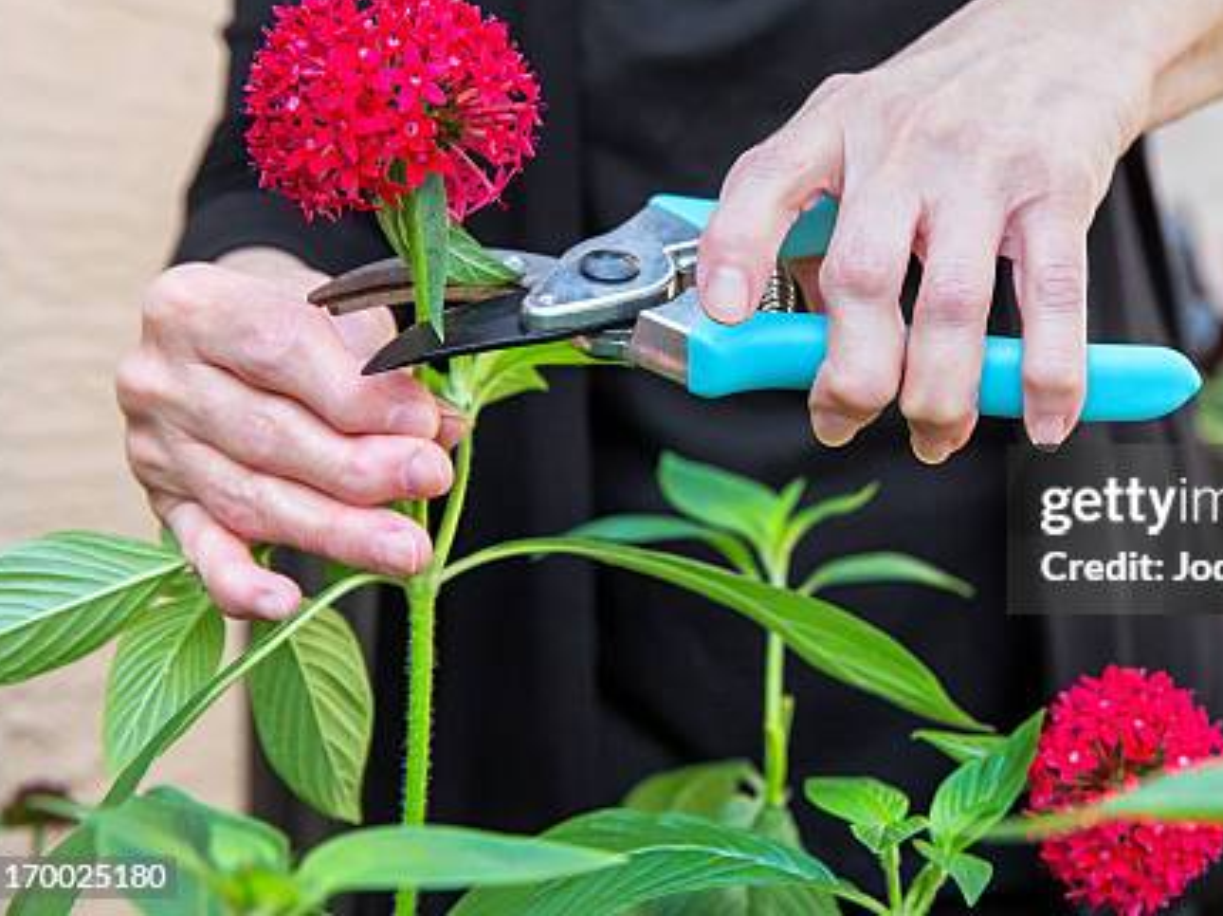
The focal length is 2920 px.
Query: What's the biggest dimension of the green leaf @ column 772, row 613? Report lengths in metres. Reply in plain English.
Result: About 0.114 metres.
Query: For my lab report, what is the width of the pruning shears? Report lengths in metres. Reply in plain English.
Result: About 0.044 metres.
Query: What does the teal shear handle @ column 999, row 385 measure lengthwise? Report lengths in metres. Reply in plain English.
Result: My estimate is 0.117 metres.
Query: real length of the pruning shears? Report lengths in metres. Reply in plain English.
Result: It measures roughly 0.207 metres.
